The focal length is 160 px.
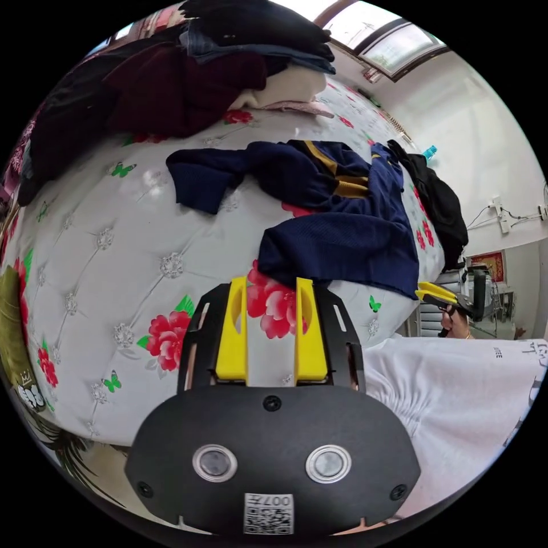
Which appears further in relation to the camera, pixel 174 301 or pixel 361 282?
pixel 361 282

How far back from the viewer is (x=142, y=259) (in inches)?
8.13

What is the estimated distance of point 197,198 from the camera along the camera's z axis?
9.25 inches

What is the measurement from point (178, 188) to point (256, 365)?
0.33 meters

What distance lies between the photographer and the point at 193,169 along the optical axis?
22.8 centimetres

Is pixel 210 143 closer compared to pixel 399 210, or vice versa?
pixel 210 143

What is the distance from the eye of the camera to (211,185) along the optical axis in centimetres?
23.6

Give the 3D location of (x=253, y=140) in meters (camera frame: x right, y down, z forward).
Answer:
(-0.057, -0.338, 0.306)

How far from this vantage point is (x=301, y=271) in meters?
0.28

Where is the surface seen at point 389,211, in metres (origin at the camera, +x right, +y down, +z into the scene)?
(0.352, -0.211, 0.405)

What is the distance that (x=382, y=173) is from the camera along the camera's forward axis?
421 mm

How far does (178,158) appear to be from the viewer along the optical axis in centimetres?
22.0

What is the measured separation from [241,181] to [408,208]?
76.2 centimetres

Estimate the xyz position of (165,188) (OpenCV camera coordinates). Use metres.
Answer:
(-0.204, -0.168, 0.228)

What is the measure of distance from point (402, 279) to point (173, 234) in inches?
23.07

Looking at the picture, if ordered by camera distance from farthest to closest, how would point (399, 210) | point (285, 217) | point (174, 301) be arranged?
point (399, 210)
point (285, 217)
point (174, 301)

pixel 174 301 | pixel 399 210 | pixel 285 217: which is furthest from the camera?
pixel 399 210

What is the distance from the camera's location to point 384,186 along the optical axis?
0.41m

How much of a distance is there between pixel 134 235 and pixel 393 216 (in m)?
0.69

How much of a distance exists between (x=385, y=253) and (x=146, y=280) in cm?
54.1

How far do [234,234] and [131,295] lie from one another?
0.20 m

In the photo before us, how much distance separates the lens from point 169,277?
22.0 centimetres

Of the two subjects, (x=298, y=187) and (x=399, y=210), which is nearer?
(x=298, y=187)
